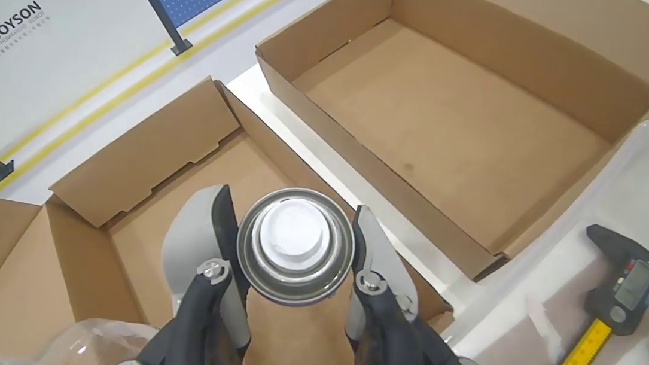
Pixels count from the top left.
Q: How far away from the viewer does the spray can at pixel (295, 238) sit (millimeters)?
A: Looks like 111 millimeters.
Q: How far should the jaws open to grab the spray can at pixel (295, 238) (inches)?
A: Maybe 1.8 inches.
